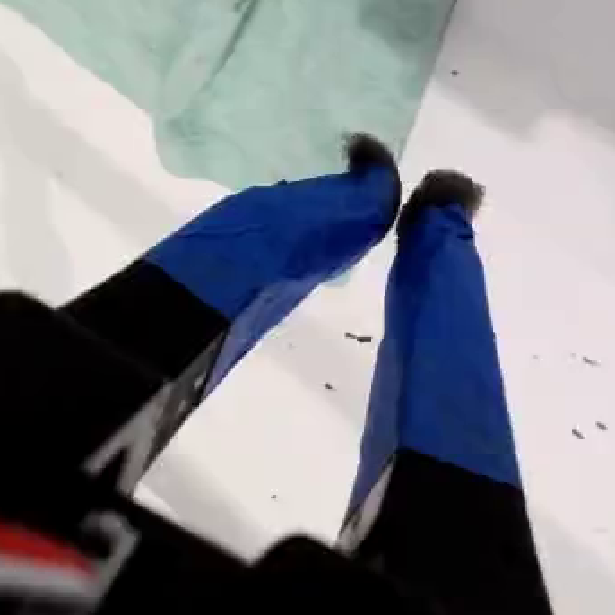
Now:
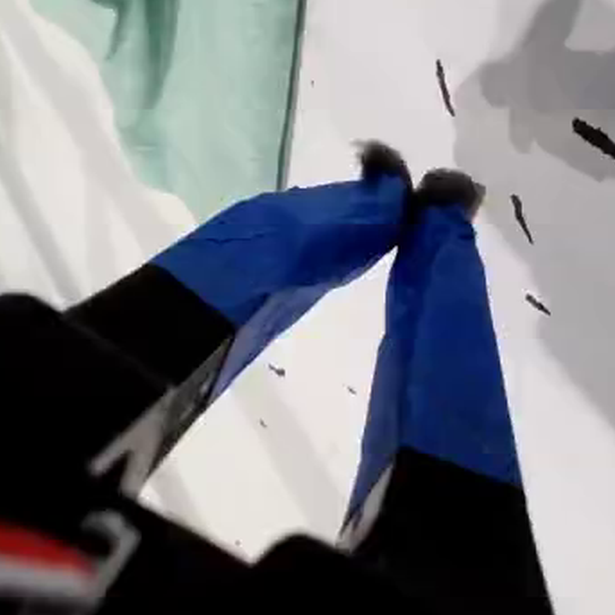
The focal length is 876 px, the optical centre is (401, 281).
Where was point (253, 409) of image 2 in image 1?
[318, 380]
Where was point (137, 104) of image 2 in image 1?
[183, 95]
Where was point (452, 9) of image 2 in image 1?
out of view
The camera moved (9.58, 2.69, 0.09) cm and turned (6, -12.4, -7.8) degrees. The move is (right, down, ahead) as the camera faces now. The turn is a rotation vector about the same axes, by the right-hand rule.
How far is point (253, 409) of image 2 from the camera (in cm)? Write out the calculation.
Same point in image 1: (318, 380)
Lens distortion: small
Corrected for the turn = (318, 380) rotated by (-6, 12.4, 7.8) degrees = (489, 475)
Disparity in x = 489 − 253 = 236 px
Pixels from centre = 489 − 401 = 88 px
Depth = (focal length × move right − pixels from centre × move ahead) / disparity = (876 × 9.58 − 88 × 0.09) / 236 = (8392.08 − 7.92) / 236 = 8384.16 / 236 = 35.5 cm
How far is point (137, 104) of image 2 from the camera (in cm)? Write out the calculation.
Same point in image 1: (183, 95)
Lens distortion: small
Corrected for the turn = (183, 95) rotated by (-6, 12.4, 7.8) degrees = (398, 179)
Disparity in x = 398 − 137 = 261 px
Pixels from centre = 398 − 401 = -3 px
Depth = (focal length × move right − pixels from centre × move ahead) / disparity = (876 × 9.58 − (-3) × 0.09) / 261 = (8392.08 − (-0.27)) / 261 = 8392.35 / 261 = 32.2 cm
